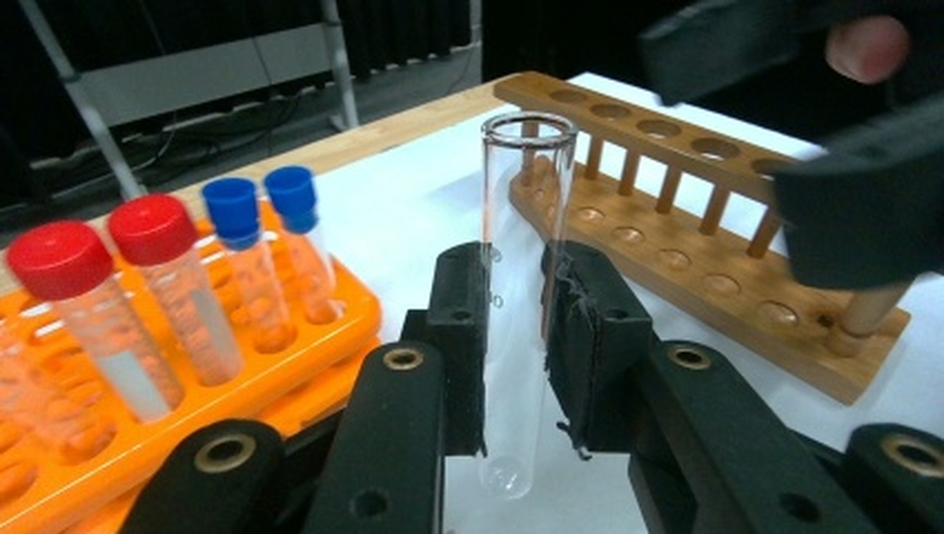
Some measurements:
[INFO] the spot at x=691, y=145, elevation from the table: 86 mm.
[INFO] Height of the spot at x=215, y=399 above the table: 46 mm.
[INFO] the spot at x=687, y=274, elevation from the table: 16 mm.
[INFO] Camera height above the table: 194 mm.
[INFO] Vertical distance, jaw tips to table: 116 mm.
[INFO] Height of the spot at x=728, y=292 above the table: 16 mm.
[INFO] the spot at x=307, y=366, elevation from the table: 40 mm.
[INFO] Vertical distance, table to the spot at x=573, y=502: 0 mm.
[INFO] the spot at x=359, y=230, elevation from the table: 0 mm.
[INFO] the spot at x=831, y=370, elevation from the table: 16 mm.
